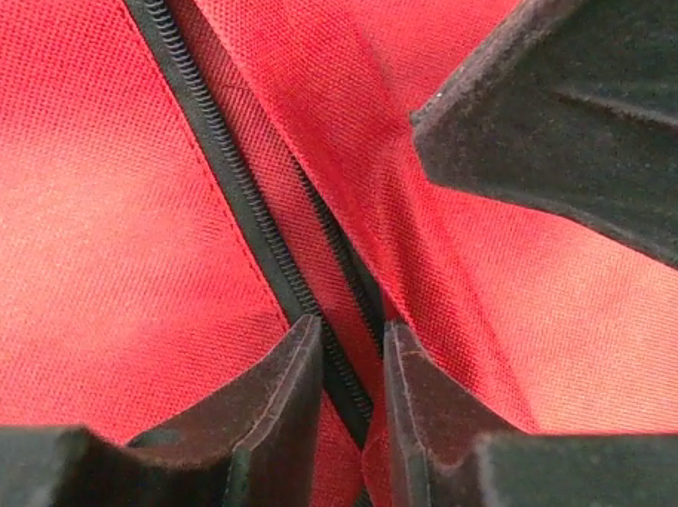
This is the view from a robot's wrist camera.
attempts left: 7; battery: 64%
(1) Is the surface at <138, 446> further away from the camera than the black zip at pixel <218, 148>? (yes/no)
Solution: no
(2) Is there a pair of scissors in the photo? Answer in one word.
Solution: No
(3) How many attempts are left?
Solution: 7 attempts
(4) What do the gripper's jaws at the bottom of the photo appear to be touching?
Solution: They appear to be touching red fabric.
(5) Can you tell how far the surface at <491, 49> is from the camera, in cm? Just the number.
Solution: 7.7
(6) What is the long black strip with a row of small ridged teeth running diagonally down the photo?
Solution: A zip
(7) Along the viewing direction, how far away is the surface at <462, 36>, in cm? Just the number.
Solution: 15.6
(8) Between the surface at <423, 211> and the black zip at pixel <218, 148>, how far is it, in cm? Just the number.
Solution: 5.4
